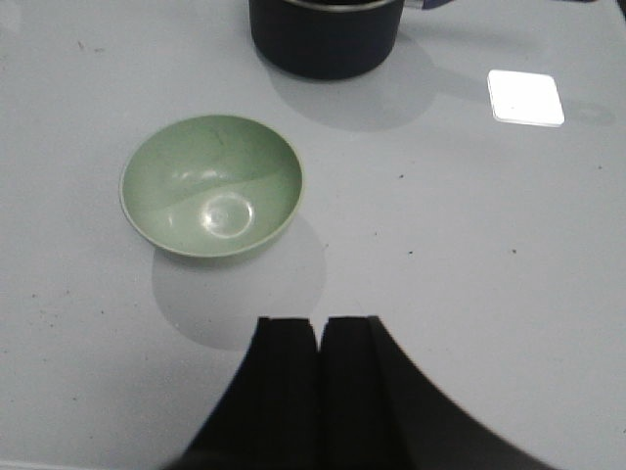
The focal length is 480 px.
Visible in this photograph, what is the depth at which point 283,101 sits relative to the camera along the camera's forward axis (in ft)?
1.61

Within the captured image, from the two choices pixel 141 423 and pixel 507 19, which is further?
pixel 507 19

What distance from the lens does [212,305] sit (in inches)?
14.47

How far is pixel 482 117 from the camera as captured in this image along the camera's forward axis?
0.50 meters

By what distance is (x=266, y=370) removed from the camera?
91 millimetres

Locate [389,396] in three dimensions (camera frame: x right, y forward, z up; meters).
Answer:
(0.014, 0.083, -0.029)

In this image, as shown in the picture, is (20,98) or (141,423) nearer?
(141,423)

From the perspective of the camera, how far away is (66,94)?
47.0 centimetres

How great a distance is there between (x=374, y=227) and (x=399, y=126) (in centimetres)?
12.5

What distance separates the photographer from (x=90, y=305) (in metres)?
0.36

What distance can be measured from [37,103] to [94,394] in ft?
0.95

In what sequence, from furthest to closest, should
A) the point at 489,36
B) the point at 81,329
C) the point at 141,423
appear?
1. the point at 489,36
2. the point at 81,329
3. the point at 141,423

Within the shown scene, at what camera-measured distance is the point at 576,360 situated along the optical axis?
0.36m

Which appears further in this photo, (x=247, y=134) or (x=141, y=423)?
(x=247, y=134)

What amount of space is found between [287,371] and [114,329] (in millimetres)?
299

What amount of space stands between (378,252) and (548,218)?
0.530ft

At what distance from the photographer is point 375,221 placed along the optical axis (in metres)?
0.42

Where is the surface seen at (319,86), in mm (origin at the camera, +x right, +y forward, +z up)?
(10, 505, 143)

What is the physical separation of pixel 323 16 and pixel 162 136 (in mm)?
182

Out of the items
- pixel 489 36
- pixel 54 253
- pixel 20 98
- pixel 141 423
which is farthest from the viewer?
pixel 489 36

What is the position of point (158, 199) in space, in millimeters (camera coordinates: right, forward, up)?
(-127, 406, 20)

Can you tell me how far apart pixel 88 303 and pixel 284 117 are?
0.24 meters

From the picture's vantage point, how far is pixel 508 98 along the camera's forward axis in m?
0.51
